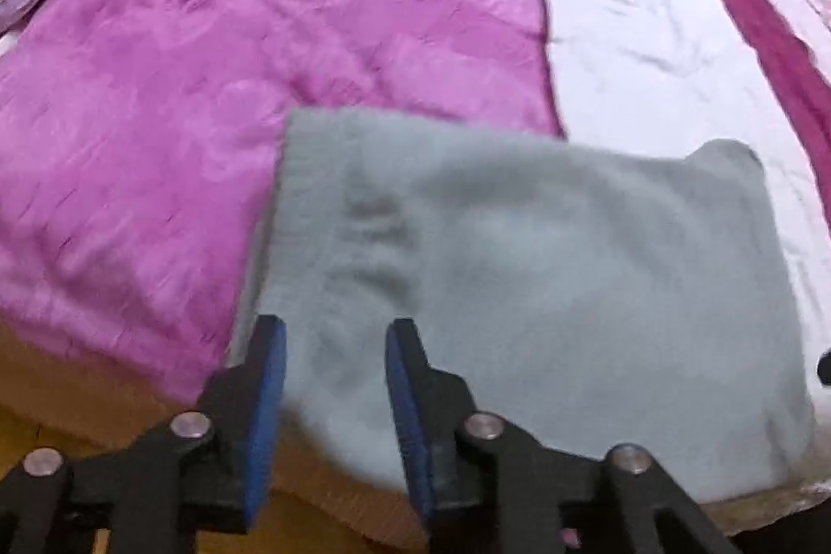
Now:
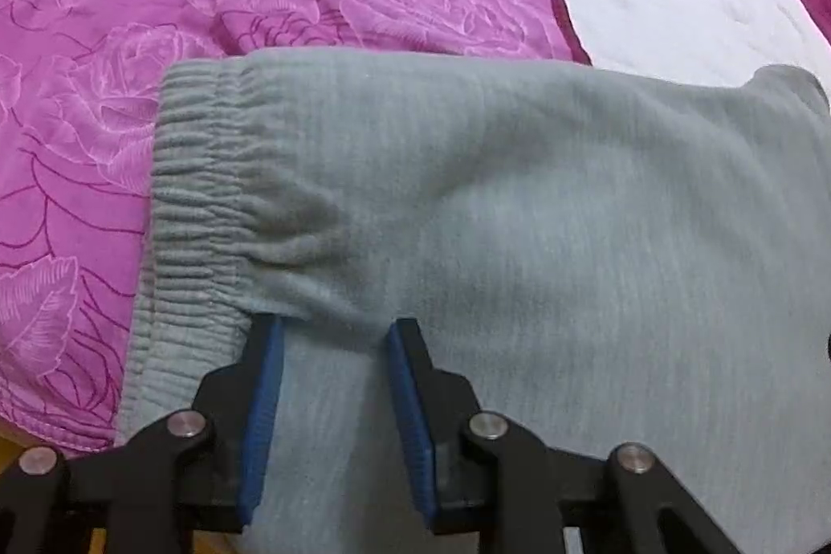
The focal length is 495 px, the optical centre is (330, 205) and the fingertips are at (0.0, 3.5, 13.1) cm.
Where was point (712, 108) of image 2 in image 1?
[656, 173]
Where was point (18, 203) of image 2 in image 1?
[153, 197]
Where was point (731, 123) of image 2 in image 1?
[670, 184]
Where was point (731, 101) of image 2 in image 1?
[672, 168]
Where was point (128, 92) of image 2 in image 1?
[231, 127]
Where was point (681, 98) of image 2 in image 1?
[633, 165]
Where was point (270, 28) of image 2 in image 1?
[338, 93]
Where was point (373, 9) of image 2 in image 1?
[411, 85]
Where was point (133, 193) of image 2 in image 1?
[242, 202]
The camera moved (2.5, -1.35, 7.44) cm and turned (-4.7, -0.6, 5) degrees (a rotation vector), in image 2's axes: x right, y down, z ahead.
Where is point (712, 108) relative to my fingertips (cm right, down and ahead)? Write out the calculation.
In image 1: (656, 173)
Lens distortion: too large to triangulate
Estimated depth ~ 14.6 cm
Right of the camera ~ 14.7 cm
Down from the camera ~ -3.7 cm
Offset = (right, down, depth) - fingertips = (14.7, -3.7, 14.6) - (0.0, 3.5, 13.1) = (14.7, -7.2, 1.5) cm
Would the fingertips close on that exact spot? no
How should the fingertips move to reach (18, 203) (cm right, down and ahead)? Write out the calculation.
In image 1: (153, 197)
Lens distortion: too large to triangulate
Estimated depth ~ 14.1 cm
Right of the camera ~ -10.4 cm
Down from the camera ~ -0.1 cm
Offset = (right, down, depth) - fingertips = (-10.4, -0.1, 14.1) - (0.0, 3.5, 13.1) = (-10.4, -3.6, 1.0) cm
Would the fingertips close on that exact spot? no
